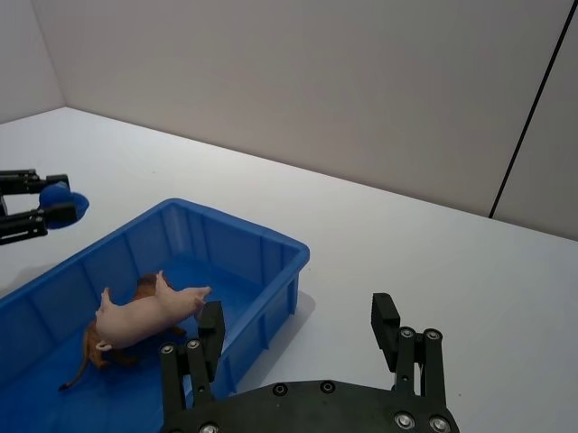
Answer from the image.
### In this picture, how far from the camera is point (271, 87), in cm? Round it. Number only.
57

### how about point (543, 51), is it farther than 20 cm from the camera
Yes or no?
yes

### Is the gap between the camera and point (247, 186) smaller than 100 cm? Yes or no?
yes

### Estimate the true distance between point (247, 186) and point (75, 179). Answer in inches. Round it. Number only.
11

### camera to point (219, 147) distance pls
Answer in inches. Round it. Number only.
26

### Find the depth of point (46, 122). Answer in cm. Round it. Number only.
77

